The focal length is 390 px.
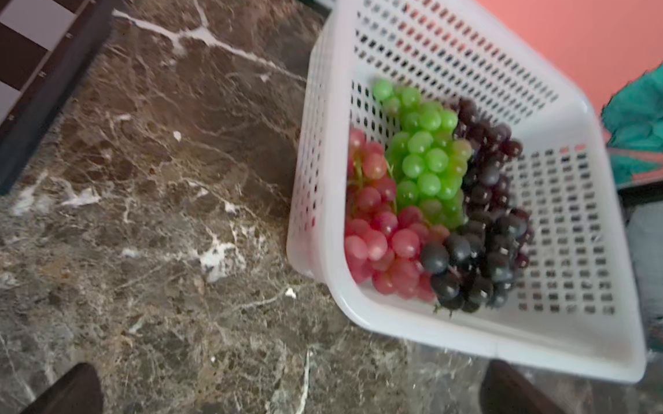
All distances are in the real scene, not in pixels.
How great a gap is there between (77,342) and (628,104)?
679 millimetres

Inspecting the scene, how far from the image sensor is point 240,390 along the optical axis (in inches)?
10.16

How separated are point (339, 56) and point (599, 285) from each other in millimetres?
338

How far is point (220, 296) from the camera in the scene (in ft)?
0.853

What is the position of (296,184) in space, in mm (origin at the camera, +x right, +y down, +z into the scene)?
(-29, -17, 302)

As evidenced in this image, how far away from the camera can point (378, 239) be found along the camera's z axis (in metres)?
0.263

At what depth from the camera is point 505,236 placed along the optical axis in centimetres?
32.4

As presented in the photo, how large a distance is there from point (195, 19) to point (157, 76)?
0.201ft

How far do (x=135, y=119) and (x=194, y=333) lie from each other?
136mm

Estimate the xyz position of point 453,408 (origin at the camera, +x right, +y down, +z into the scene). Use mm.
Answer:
(104, 163, 378)

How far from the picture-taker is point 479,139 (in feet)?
1.368

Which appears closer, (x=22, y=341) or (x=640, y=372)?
(x=22, y=341)

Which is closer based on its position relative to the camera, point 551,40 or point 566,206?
point 566,206

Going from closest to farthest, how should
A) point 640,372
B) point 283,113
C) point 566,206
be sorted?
point 283,113
point 640,372
point 566,206

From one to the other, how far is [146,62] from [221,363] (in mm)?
198

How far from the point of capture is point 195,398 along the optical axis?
24.0 cm

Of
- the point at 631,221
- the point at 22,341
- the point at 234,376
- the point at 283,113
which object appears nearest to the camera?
the point at 22,341

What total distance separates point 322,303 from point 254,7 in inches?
9.56

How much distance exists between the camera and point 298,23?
35.6 centimetres

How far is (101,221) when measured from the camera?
0.725 ft

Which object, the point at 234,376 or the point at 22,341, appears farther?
the point at 234,376

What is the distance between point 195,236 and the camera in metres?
0.256

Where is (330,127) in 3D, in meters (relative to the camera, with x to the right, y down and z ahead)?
(-0.002, -0.042, 0.212)
